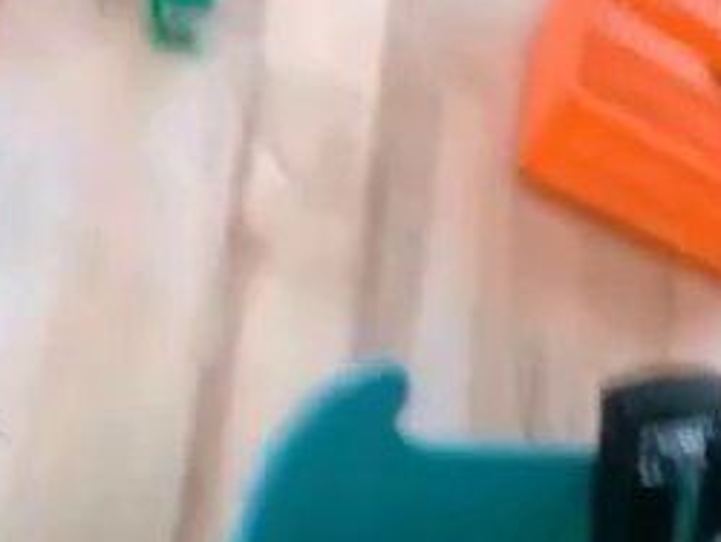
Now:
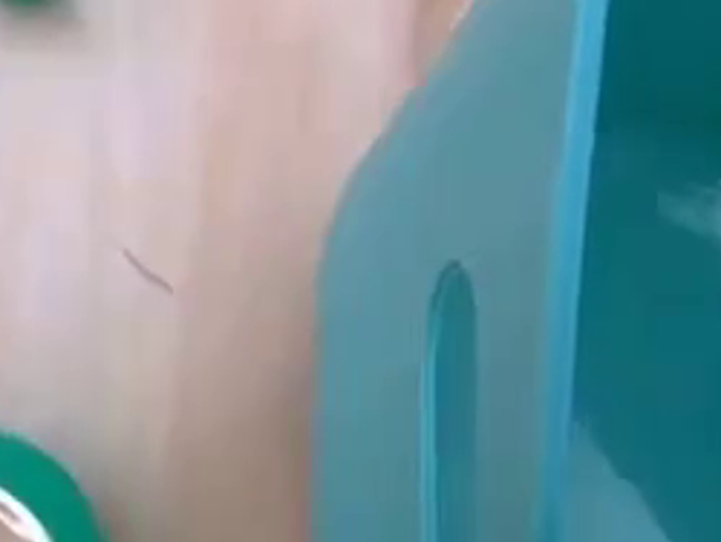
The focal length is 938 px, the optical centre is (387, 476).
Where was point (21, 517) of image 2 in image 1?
out of view
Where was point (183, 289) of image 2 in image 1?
[18, 443]
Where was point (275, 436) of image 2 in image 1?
out of view
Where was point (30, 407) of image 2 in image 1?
out of view
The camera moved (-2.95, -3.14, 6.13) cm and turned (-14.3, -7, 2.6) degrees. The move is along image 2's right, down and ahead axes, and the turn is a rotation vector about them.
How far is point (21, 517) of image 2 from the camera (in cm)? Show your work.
Same point in image 1: out of view, so can't triangulate
Depth by eye: about 16.8 cm
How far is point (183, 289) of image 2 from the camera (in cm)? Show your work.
Same point in image 1: (18, 443)
Lens distortion: small
Without the rotation = (18, 443) rotated by (14.3, 7, -2.6) degrees = (128, 222)
Disparity in y = 222 - 289 = -67 px
Pixels from centre = 222 - 476 = -254 px
Depth = (focal length * move down - pixels from centre * move ahead) / disparity = (938 * (-3.14) - (-254) * 6.13) / (-67) = (-2945.32 - (-1557.02)) / (-67) = -1388.3 / (-67) = 20.7 cm
